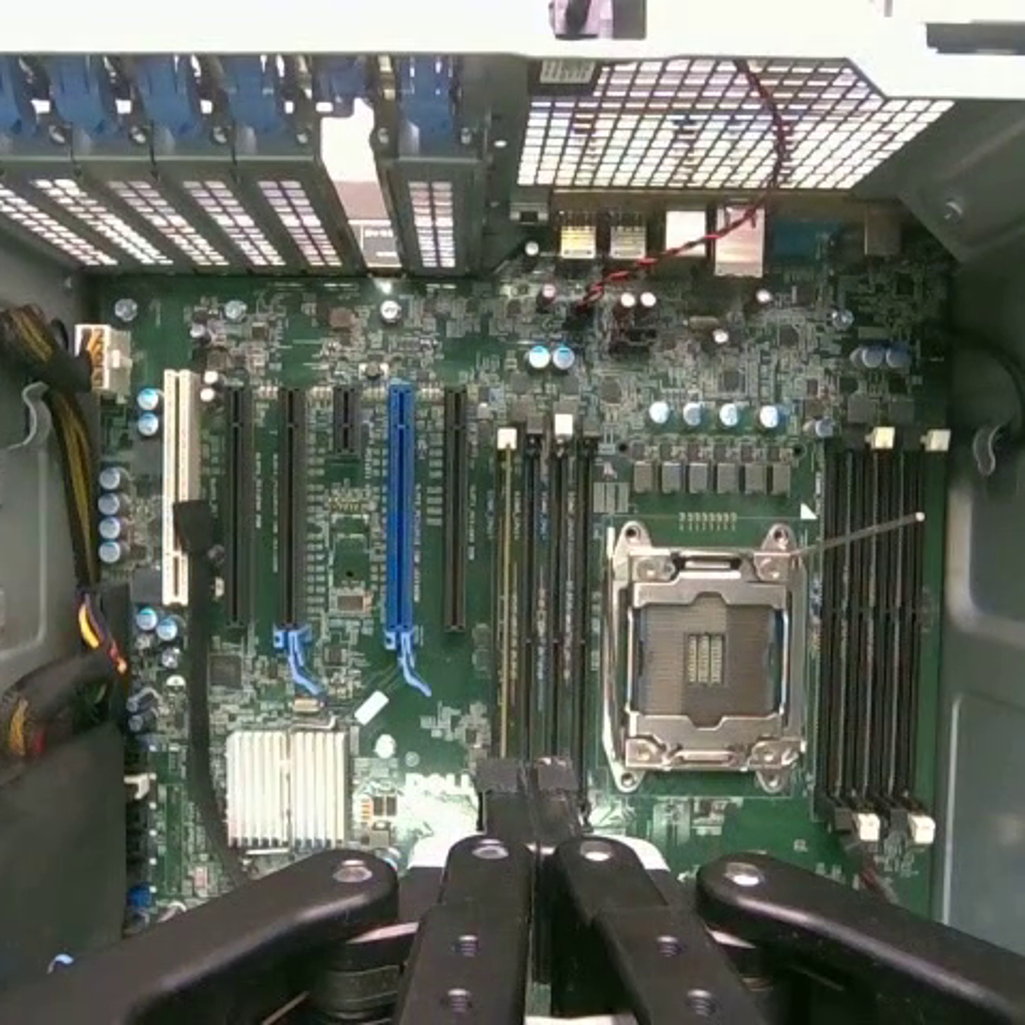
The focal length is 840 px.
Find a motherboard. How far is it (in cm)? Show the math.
Position in the image: (539, 517)
Opposite edges: (115, 579), (941, 565)
Span in the image = sqrt((941 - 115)**2 + (579 - 565)**2) = 826 px
Actual span ~ 31.7 cm
Depth = focal length * actual span / span in the image = 840 * 31.7 / 826 = 32.2 cm
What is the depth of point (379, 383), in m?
0.32
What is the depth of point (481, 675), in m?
0.32
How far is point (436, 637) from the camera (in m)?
0.32
